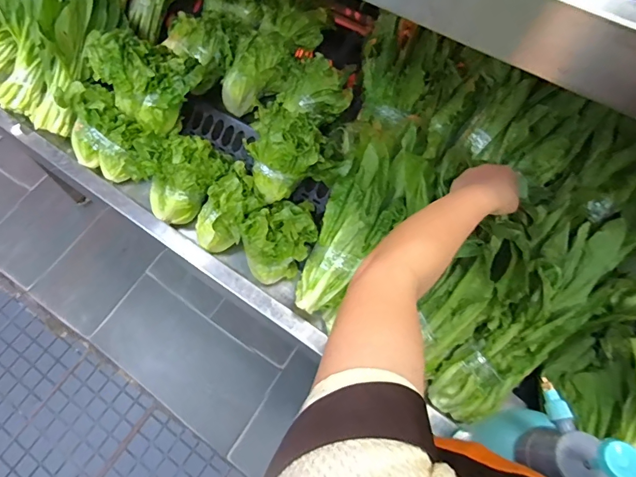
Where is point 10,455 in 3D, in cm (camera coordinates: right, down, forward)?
(-97.1, 68.5, 122.0)

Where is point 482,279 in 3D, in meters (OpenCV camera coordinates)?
(0.238, 0.059, 0.630)

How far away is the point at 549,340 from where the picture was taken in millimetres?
651

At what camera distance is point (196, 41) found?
0.909 metres

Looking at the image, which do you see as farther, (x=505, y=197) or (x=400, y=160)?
(x=400, y=160)

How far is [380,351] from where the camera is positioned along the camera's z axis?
0.273 metres

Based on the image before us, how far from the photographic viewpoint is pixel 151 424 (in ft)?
4.184

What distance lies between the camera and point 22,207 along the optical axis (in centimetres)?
153.7

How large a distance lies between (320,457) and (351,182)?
0.569 m

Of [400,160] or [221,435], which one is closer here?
[400,160]

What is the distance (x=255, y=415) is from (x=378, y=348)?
1.176m

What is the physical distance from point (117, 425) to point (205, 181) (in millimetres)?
970

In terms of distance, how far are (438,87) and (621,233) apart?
397 mm

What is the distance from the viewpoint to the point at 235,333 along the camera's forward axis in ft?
4.656

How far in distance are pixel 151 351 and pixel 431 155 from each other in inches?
45.16

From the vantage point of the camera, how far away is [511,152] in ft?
2.608

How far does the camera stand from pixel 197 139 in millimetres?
762

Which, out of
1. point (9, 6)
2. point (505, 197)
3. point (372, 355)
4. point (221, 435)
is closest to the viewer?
point (372, 355)

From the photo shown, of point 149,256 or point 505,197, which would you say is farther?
point 149,256

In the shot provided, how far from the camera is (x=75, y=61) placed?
80.3cm

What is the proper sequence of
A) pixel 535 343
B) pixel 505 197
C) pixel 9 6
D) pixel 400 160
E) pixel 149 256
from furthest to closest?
pixel 149 256 → pixel 9 6 → pixel 400 160 → pixel 535 343 → pixel 505 197

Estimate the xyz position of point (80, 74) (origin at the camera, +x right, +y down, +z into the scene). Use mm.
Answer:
(-493, -341, 817)

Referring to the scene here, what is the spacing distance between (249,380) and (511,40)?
1.235 metres
